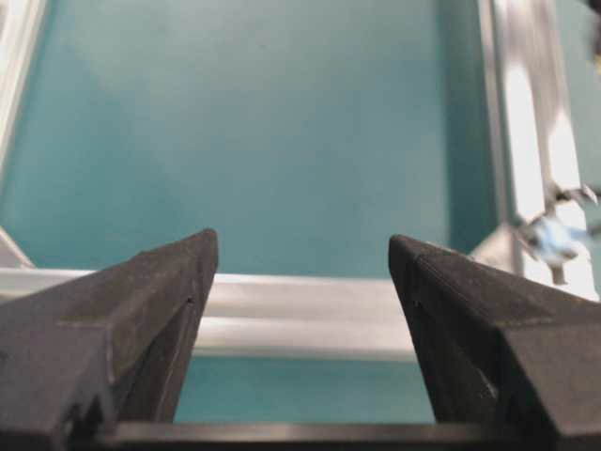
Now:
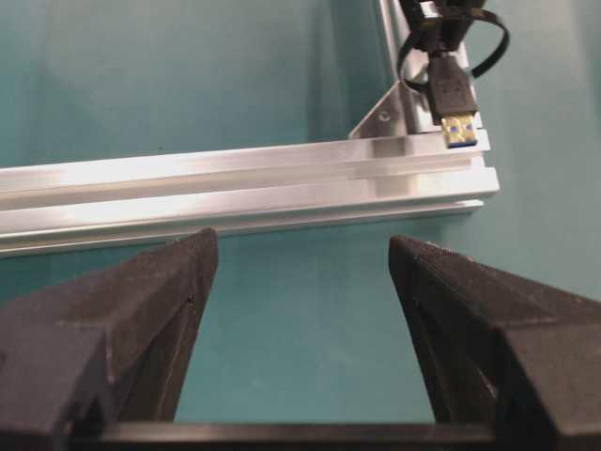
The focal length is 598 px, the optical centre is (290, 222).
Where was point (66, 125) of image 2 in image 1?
[169, 225]
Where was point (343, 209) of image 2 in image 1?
hidden
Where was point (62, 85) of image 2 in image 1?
[169, 182]
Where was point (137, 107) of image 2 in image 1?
[240, 215]
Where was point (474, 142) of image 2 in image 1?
hidden
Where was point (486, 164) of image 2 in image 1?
hidden
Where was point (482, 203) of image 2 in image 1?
hidden
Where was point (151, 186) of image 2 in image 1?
[251, 307]
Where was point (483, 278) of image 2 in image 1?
on the gripper
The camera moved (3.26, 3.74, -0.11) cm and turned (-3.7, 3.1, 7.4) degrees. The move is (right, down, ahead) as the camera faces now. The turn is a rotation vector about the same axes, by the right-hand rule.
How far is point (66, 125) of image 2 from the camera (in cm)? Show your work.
In image 1: (169, 225)
Lens distortion: small
Without the rotation = (169, 225) rotated by (3.7, -3.1, -7.4) degrees = (134, 204)
Parallax in y = 204 - 125 = 79 px
Pixels from centre = 204 - 222 = -18 px
Depth = (focal length * move down - pixels from centre * move ahead) / parallax = (598 * 3.74 - (-18) * (-0.11)) / 79 = (2236.52 - 1.98) / 79 = 2234.54 / 79 = 28.3 cm
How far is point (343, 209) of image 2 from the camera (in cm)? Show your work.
In image 1: hidden, so can't triangulate
Depth by eye ~ 25.8 cm
